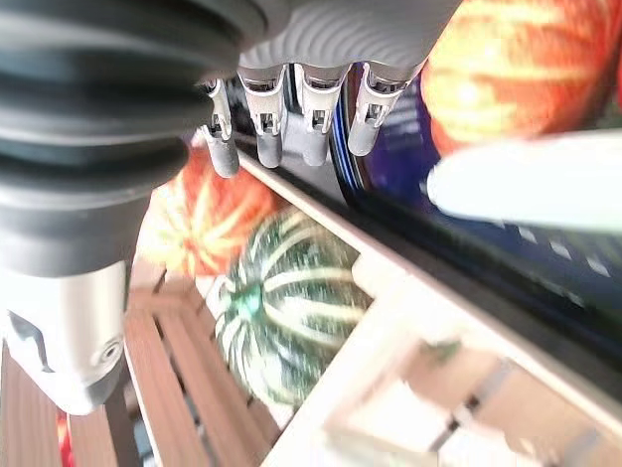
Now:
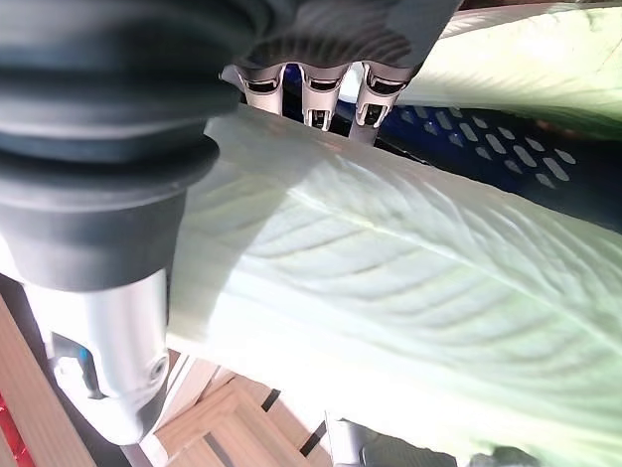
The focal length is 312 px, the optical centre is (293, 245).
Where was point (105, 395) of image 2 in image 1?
on the gripper
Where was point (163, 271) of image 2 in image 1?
on the gripper
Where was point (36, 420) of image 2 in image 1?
out of view
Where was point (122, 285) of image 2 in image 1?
on the gripper
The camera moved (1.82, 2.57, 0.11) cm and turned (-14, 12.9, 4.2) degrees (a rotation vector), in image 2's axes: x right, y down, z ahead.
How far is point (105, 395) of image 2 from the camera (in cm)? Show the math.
Match in image 1: it moves with the camera, so can't triangulate
Depth: about 7.9 cm
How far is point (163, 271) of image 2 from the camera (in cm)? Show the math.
Match in image 1: it moves with the camera, so can't triangulate
Depth: about 7.3 cm
